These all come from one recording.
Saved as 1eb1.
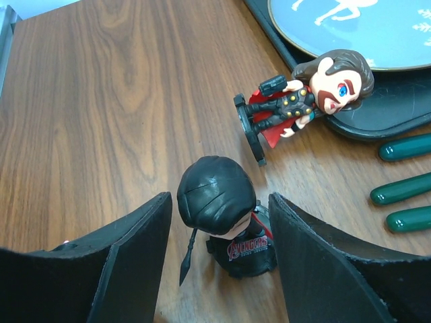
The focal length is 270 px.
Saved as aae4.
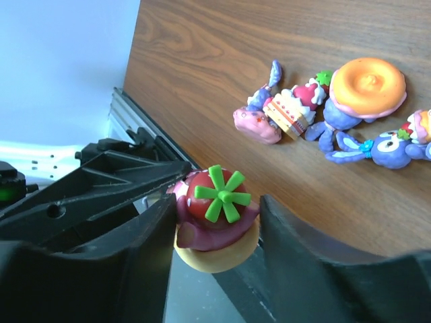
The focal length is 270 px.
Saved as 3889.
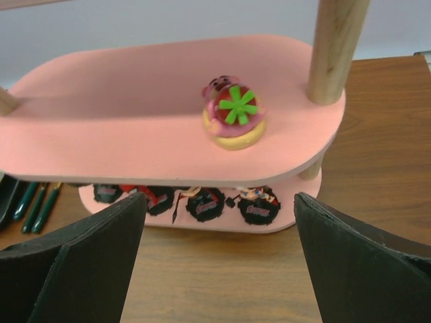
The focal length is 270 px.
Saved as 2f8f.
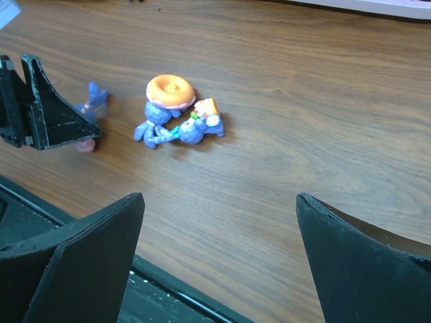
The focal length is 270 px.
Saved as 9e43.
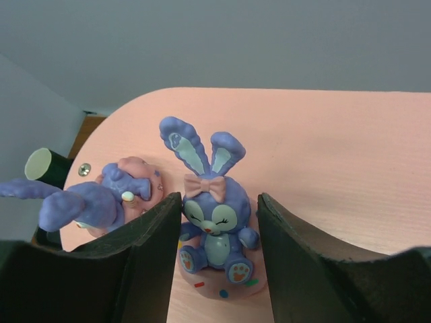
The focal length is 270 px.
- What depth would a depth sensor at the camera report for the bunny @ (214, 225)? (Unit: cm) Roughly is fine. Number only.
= 13
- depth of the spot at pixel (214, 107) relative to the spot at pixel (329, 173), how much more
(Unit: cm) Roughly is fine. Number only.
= 5
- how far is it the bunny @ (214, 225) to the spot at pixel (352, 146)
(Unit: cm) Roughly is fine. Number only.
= 10
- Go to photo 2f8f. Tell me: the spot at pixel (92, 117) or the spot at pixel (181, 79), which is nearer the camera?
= spot at pixel (181, 79)
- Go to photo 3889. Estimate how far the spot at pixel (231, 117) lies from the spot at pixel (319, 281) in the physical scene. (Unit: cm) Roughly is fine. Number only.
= 12
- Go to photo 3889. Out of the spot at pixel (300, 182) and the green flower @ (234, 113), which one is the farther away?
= spot at pixel (300, 182)
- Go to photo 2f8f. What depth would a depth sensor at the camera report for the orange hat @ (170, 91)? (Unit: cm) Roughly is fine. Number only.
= 33
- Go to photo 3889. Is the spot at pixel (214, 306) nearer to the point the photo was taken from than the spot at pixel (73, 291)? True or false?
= false
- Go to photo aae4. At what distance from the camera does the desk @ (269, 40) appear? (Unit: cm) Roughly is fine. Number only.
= 34
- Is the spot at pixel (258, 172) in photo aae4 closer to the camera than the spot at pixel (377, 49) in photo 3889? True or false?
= true
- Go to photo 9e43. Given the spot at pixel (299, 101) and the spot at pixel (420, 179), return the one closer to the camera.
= spot at pixel (420, 179)
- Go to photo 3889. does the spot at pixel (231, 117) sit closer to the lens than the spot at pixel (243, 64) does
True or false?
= true
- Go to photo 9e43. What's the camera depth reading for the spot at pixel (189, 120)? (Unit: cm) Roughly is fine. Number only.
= 21
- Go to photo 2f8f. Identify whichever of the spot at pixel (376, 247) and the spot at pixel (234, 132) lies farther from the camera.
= spot at pixel (234, 132)
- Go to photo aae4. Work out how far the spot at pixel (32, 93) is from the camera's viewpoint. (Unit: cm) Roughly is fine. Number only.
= 60
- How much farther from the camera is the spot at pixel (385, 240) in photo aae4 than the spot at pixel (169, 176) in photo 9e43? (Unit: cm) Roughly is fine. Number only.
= 5
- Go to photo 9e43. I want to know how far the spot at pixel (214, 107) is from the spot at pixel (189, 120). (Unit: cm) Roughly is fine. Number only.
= 2
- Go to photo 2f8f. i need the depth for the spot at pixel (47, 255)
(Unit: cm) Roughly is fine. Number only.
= 7
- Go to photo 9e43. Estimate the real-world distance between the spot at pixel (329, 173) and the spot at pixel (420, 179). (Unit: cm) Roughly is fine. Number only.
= 5
